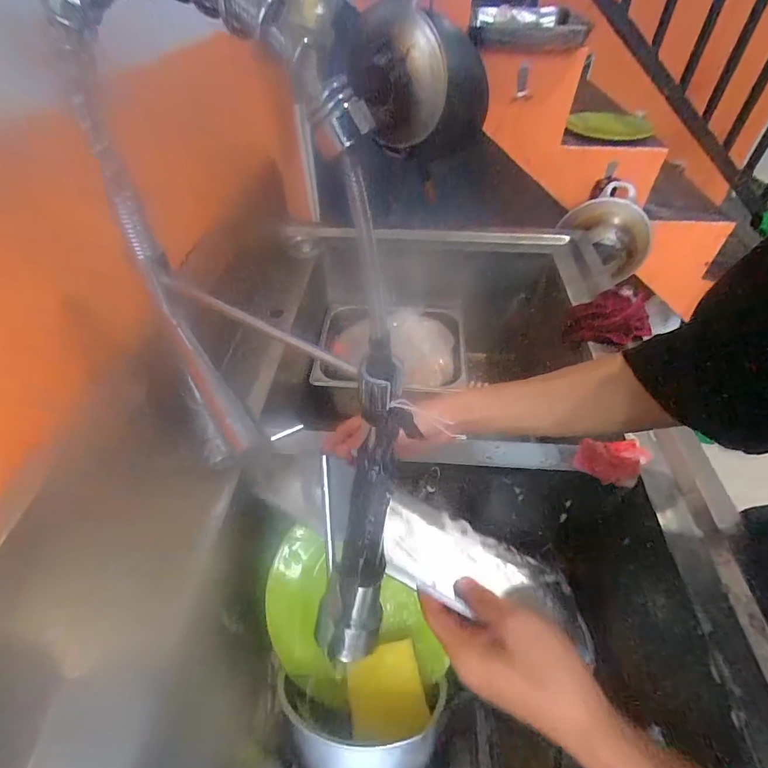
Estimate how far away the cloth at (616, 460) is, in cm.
51.4
